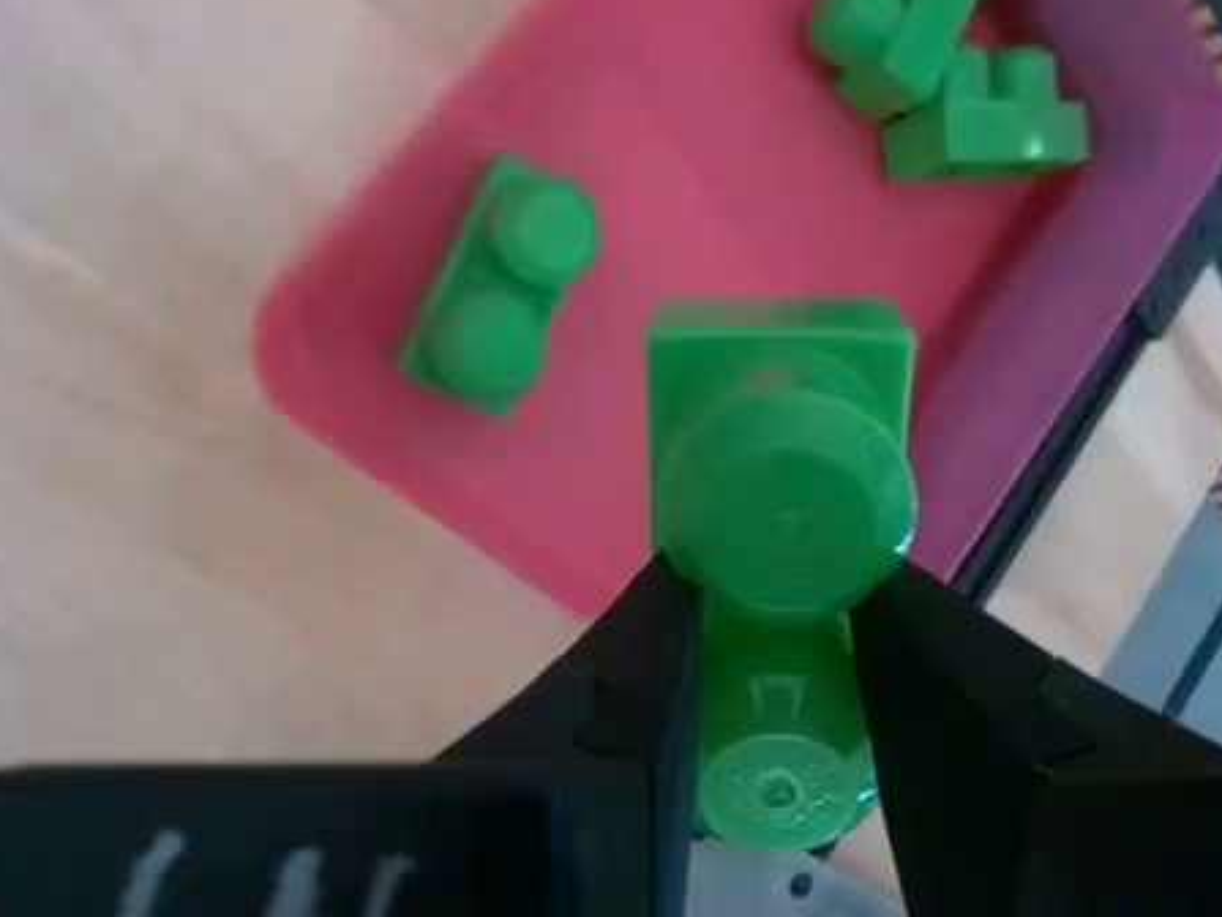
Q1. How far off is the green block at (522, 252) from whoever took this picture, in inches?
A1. 8.1 in

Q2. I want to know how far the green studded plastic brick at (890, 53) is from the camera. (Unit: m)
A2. 0.257 m

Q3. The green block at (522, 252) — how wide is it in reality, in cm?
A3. 3.0 cm

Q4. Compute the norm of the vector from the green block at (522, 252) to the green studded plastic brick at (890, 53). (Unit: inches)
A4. 5.1 in

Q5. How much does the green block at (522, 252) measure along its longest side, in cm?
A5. 5.7 cm

